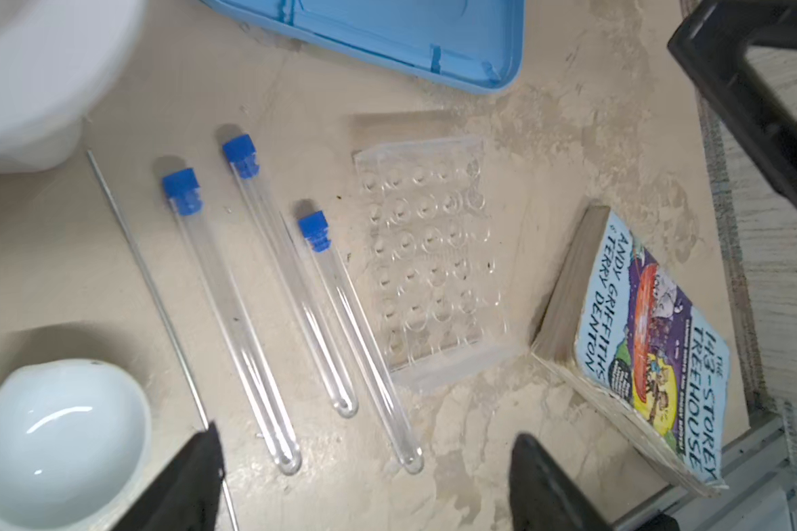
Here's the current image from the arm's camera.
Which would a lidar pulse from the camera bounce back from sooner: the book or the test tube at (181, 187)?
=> The test tube.
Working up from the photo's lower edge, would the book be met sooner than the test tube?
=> Yes.
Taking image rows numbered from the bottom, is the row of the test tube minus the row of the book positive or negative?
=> Positive.
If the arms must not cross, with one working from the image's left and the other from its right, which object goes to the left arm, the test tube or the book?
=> The test tube.
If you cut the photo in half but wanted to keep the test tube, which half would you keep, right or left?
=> Left.
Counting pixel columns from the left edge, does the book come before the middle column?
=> No.
